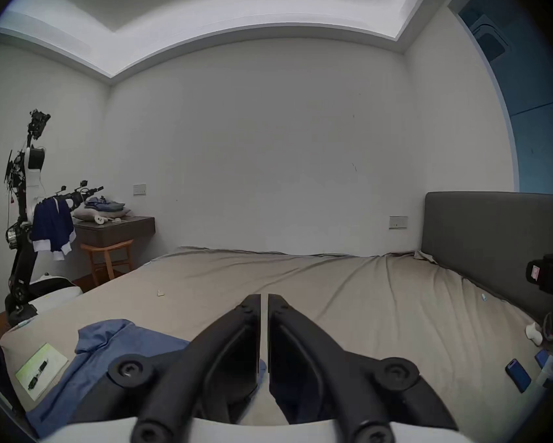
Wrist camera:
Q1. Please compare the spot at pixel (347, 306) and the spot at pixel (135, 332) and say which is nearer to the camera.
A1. the spot at pixel (135, 332)

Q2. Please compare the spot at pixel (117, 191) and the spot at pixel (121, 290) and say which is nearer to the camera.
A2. the spot at pixel (121, 290)

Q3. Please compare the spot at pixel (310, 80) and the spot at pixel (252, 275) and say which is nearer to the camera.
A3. the spot at pixel (252, 275)

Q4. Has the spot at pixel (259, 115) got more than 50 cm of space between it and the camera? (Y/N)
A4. Y

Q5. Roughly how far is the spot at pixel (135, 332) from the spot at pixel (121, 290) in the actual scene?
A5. about 34.4 cm

